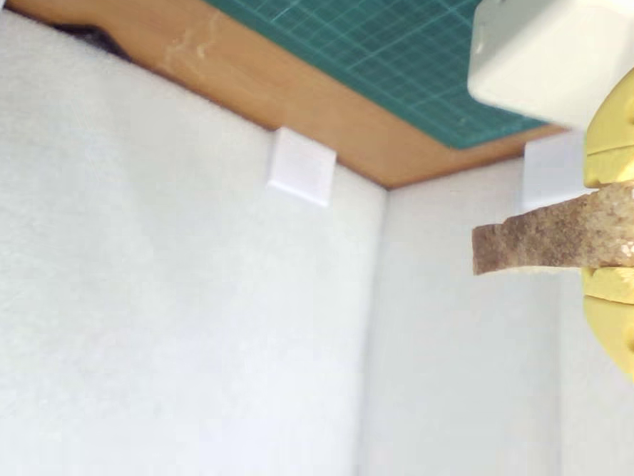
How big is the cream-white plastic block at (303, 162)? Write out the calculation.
Real span ≈ 6.1 cm
Endpoints: (292, 194), (312, 140)
Span in pixels = sqrt((312 - 292)^2 + (194 - 140)^2) = 58 px
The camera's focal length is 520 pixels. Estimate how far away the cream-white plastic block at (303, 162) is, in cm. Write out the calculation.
Distance from the camera = focal length * real span / span in pixels = 520 * 6.1 / 58 = 54.7 cm
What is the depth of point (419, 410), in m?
0.504
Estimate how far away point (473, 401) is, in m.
0.463
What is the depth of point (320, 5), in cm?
35.5
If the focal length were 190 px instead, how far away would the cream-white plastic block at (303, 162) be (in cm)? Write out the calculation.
Distance from the camera = focal length * real span / span in pixels = 190 * 6.1 / 58 = 20.0 cm
